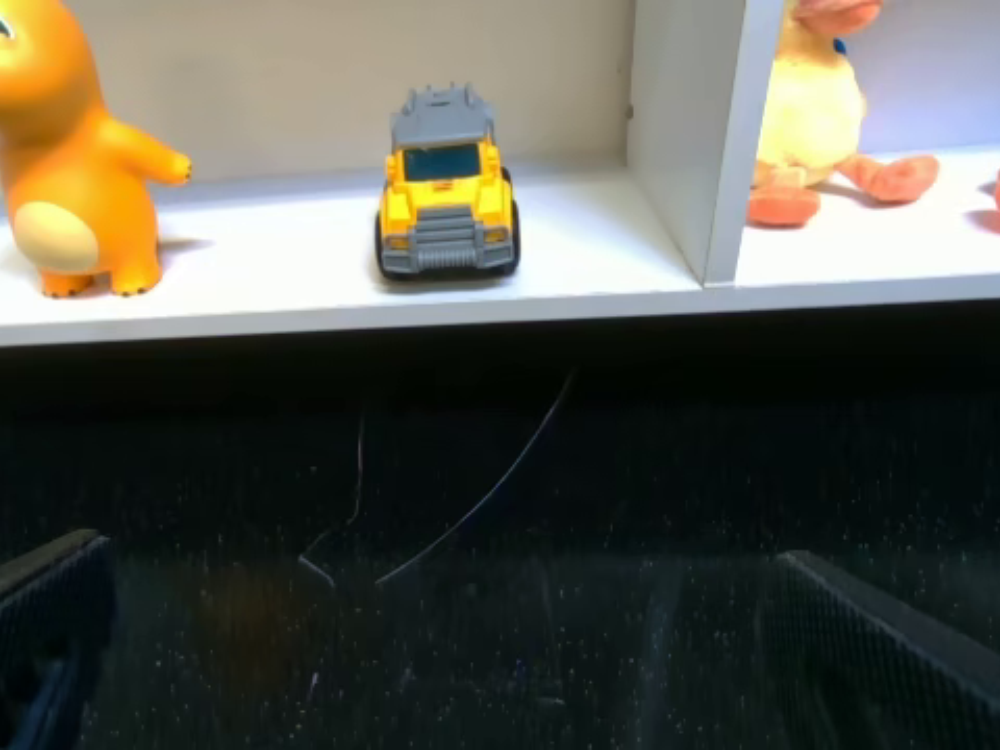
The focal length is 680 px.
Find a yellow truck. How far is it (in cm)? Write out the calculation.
Location: (448, 186)
Edges: (383, 185), (508, 179)
Apparent size = √((508 - 383)² + (185 - 179)²) = 125 px
Actual size ≈ 5.4 cm
Distance = focal length × actual size / apparent size = 680 × 5.4 / 125 = 29.4 cm
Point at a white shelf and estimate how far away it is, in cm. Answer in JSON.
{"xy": [271, 292], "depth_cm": 32.0}
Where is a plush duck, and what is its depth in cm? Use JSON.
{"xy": [817, 115], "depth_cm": 31.7}
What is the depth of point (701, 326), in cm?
42.2
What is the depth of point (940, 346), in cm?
38.1
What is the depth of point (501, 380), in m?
0.40
